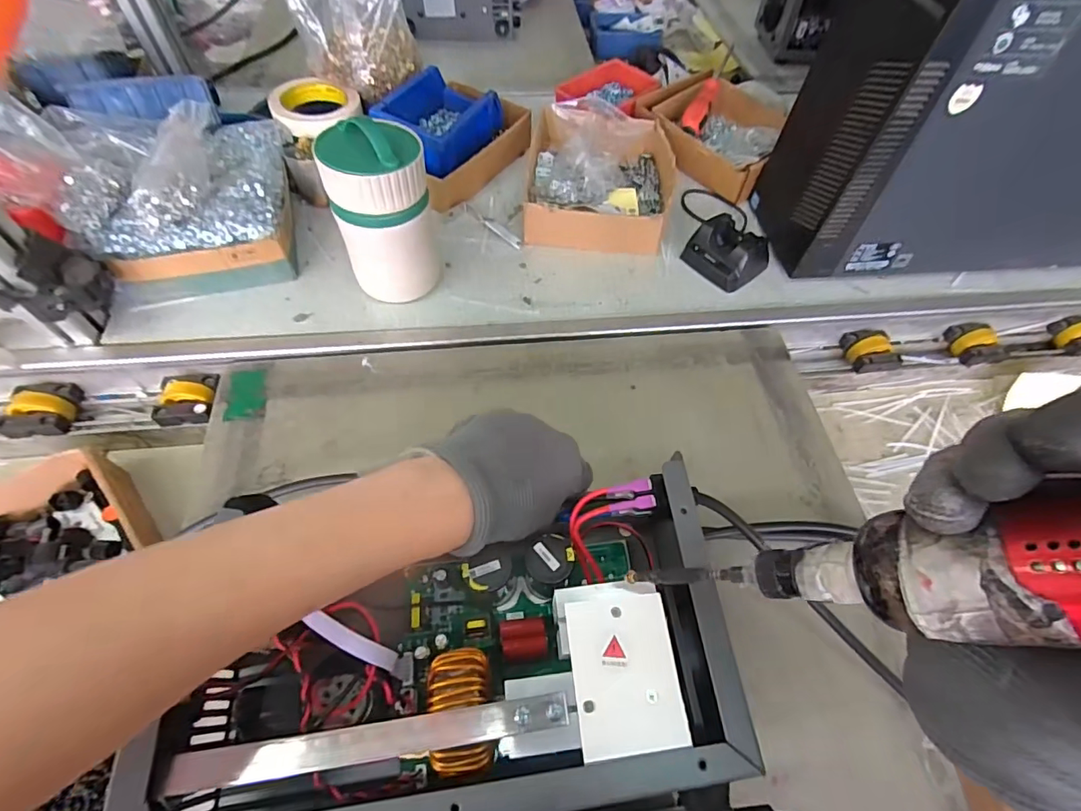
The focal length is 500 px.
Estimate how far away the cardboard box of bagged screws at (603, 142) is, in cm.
66.4
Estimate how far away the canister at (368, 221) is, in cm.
51.1
